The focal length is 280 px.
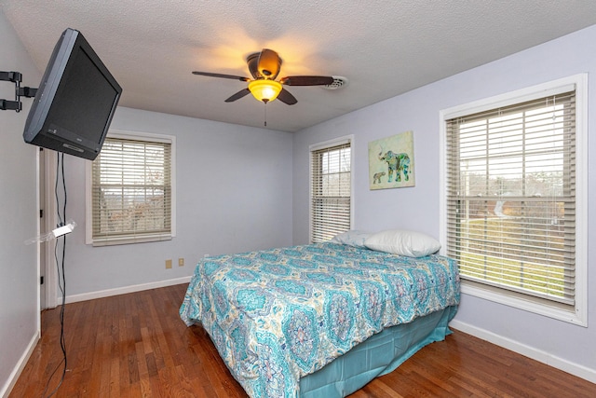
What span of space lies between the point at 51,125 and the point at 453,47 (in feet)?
8.60

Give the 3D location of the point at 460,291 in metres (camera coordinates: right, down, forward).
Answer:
(1.53, 0.87, 2.59)

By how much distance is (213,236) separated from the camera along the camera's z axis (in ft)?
14.0

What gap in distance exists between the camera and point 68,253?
331 cm

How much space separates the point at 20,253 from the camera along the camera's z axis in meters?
2.00

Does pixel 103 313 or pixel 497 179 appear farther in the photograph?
pixel 103 313

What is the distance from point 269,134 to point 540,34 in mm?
3607

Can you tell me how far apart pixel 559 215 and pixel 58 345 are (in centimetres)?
419

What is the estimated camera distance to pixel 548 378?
1927mm

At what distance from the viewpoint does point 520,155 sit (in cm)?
226

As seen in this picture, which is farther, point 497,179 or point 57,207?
point 57,207

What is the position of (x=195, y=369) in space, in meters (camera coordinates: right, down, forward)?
(-0.77, 1.27, 2.05)

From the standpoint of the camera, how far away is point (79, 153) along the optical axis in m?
1.49

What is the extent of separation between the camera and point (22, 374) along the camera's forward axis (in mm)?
1976

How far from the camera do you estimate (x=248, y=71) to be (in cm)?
257

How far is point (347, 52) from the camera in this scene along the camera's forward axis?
2246mm

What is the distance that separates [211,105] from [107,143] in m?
1.41

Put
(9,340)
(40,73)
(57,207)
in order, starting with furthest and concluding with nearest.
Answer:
1. (57,207)
2. (40,73)
3. (9,340)

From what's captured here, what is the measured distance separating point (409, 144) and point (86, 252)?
4.05m

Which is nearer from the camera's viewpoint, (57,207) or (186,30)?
(186,30)

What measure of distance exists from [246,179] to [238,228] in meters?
0.82

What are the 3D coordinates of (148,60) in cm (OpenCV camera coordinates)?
(-129, -120, 238)

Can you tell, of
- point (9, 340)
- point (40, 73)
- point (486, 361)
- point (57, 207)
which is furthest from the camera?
point (57, 207)
